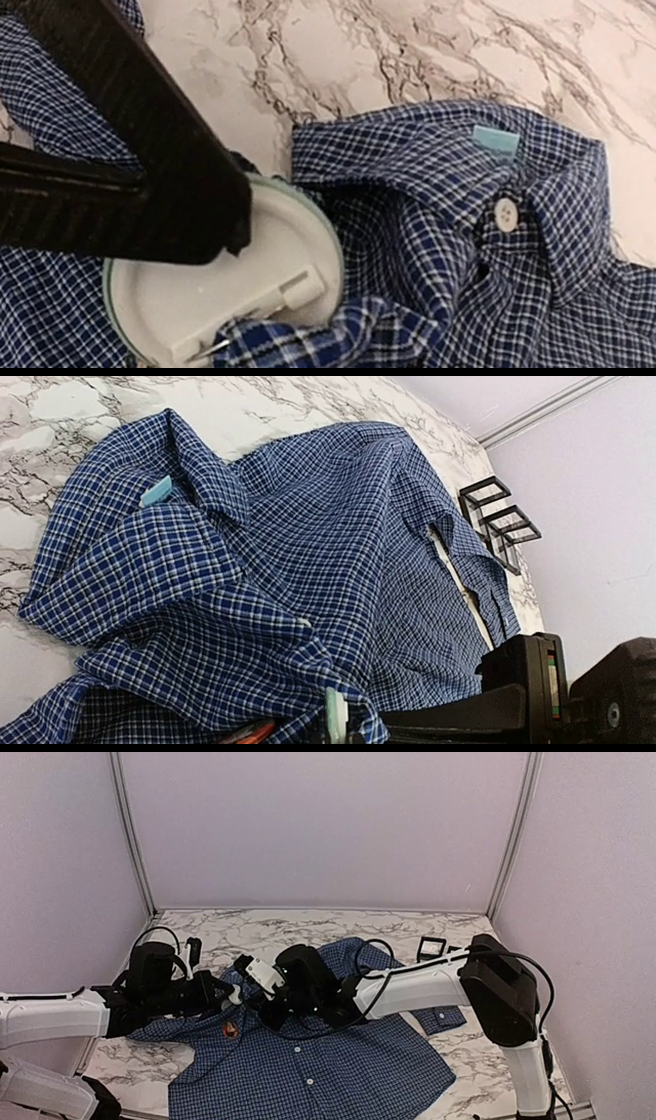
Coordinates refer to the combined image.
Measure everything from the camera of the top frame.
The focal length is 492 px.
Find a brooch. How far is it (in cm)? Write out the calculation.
Pixel: (204, 297)
Edge pixels: (119, 338), (332, 226)
Span in pixels = √((332 − 119)² + (338 − 226)²) = 241 px
Real span ≈ 4.1 cm
Depth = focal length × real span ÷ span in pixels = 492 × 4.1 ÷ 241 = 8.4 cm
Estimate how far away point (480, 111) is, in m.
0.222
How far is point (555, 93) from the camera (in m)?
0.267
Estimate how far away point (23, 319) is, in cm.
17.2
